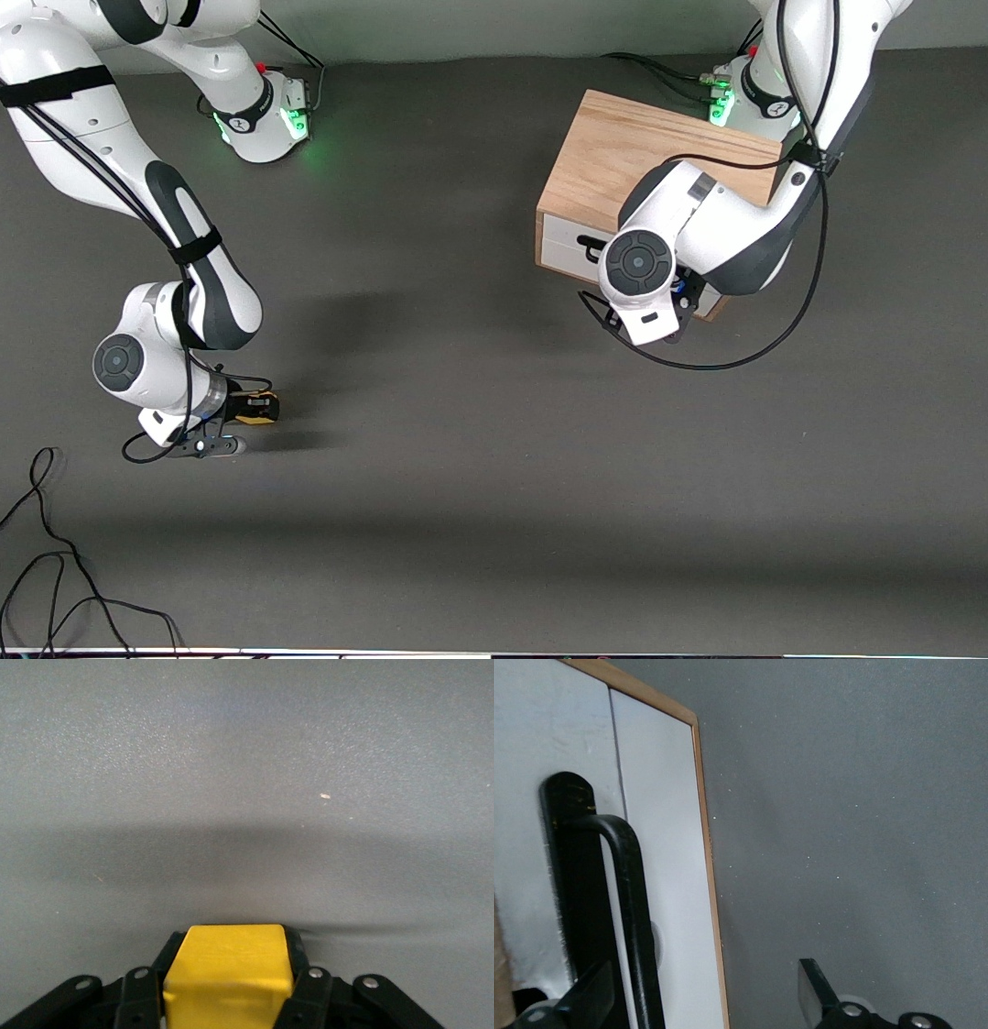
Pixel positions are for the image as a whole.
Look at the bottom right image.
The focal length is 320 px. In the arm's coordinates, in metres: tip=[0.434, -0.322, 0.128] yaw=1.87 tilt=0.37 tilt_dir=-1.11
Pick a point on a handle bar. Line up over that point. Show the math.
Handle bar: at (634, 905)
Spot straight below the gripper: (768, 907)
Offset right in the picture ≈ -0.023 m
Offset up in the picture ≈ 0.046 m
Picture right, in the arm's axes = (cos(yaw), sin(yaw)) = (cos(1.87), sin(1.87)) = (-0.295, 0.956)
Picture up, in the arm's axes = (-sin(yaw), cos(yaw)) = (-0.956, -0.295)
Move = offset right × picture right + offset up × picture up = -0.023 × (-0.295, 0.956) + 0.046 × (-0.956, -0.295) = (-0.037, -0.036) m
Goal = tip + move = (0.434, -0.322) + (-0.037, -0.036) = (0.397, -0.358) m
Length of the move = √((-0.037)² + (-0.036)²) = 0.052 m
Lined up before the move (within 0.02 m)? 0.052 ≥ 0.02, so no
